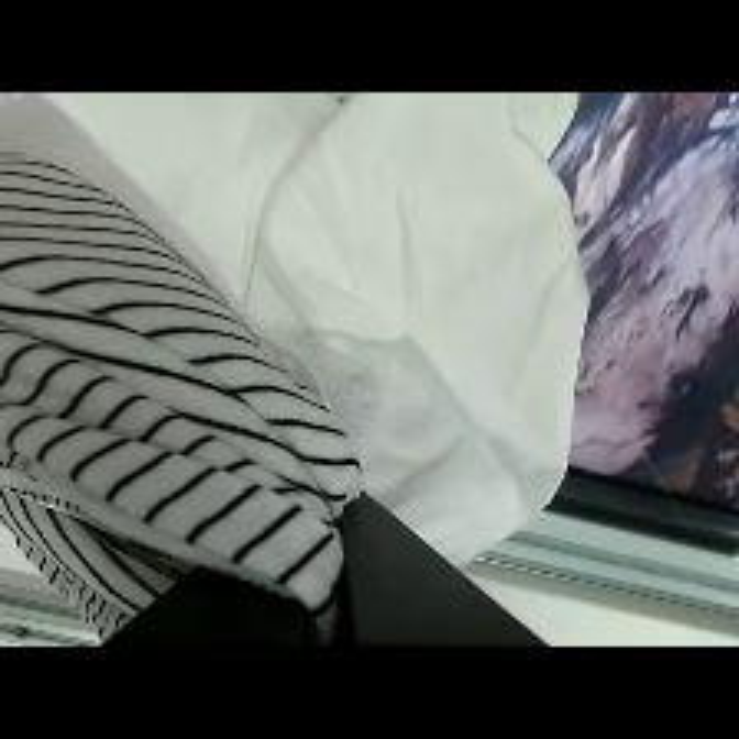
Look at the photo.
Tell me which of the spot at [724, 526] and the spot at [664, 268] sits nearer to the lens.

spot at [664, 268]

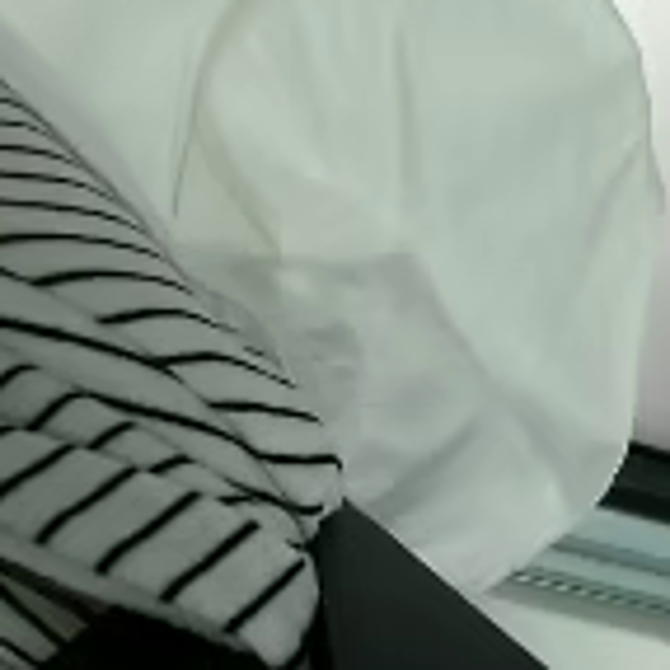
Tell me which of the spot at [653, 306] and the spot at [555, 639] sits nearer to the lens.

spot at [653, 306]

